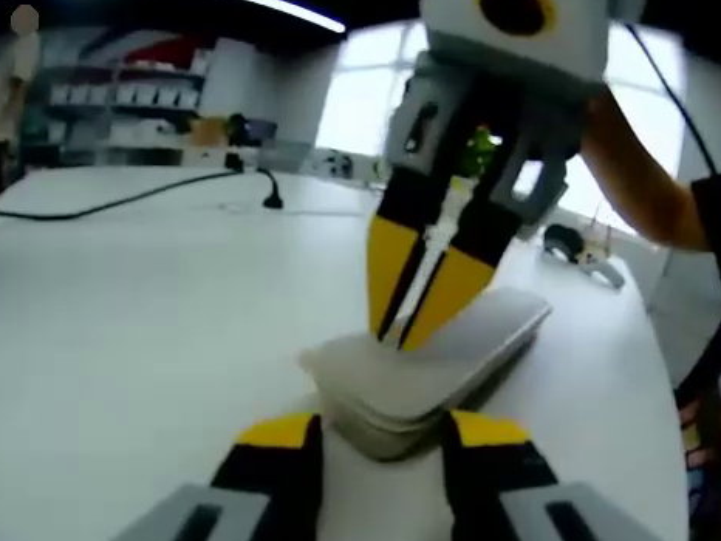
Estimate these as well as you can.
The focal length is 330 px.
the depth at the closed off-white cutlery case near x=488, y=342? 6.6 in.
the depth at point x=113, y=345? 5.2 in.
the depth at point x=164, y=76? 129.6 in.
